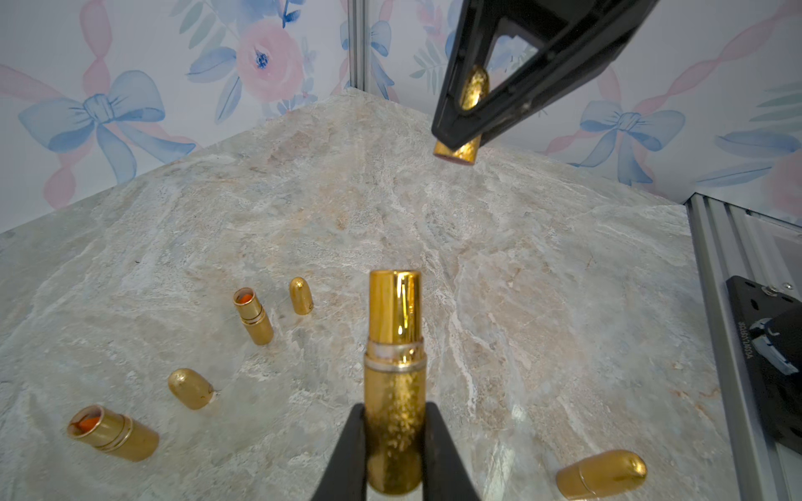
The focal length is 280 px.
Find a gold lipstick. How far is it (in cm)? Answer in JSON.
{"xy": [394, 353], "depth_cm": 7.4}
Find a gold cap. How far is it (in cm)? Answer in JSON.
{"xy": [193, 390], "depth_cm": 20.7}
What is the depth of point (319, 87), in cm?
62.5
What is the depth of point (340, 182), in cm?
42.8
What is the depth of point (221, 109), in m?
0.476
